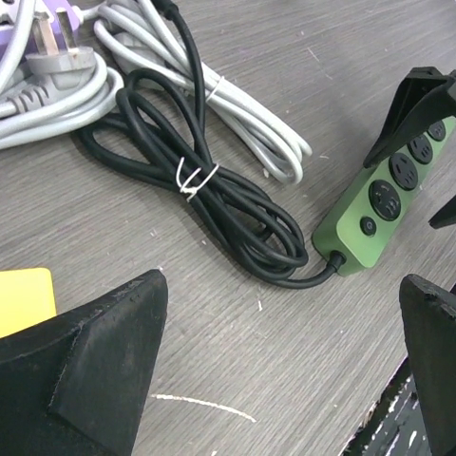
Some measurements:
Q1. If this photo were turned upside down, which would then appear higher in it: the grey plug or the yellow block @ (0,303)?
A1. the yellow block

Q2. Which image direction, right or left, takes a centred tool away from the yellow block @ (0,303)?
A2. right

